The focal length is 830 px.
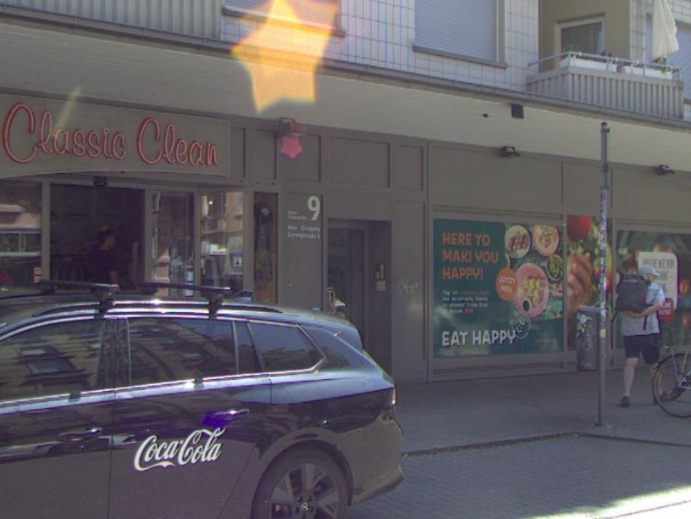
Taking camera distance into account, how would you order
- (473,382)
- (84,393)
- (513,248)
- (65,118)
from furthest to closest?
(513,248) > (473,382) > (65,118) > (84,393)

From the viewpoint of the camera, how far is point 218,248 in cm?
1126

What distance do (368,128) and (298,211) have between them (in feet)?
5.28

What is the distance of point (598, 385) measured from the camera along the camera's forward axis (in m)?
12.0

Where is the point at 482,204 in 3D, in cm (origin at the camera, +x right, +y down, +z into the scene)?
(205, -79, 1302)

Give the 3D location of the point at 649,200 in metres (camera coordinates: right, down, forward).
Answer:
(5.30, -0.99, 15.40)

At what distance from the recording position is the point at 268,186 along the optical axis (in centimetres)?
1071

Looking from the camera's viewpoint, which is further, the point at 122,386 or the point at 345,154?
the point at 345,154

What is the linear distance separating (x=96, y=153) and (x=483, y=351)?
6584mm

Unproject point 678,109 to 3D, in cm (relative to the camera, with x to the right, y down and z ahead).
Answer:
(506, -220, 1350)

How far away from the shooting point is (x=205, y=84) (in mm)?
9295

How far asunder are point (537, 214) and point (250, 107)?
5525mm

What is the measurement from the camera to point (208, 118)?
10150 millimetres

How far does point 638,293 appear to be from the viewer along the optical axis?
35.8 feet

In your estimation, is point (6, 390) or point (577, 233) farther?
point (577, 233)

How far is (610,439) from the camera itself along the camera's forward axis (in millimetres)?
8492

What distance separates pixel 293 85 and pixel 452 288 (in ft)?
14.4

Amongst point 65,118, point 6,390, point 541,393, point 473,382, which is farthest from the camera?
point 473,382

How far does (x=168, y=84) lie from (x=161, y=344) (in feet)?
17.5

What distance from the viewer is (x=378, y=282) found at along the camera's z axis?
488 inches

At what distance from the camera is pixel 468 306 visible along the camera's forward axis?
12.8 m

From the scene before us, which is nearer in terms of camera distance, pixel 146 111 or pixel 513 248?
pixel 146 111

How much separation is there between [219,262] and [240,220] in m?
0.76
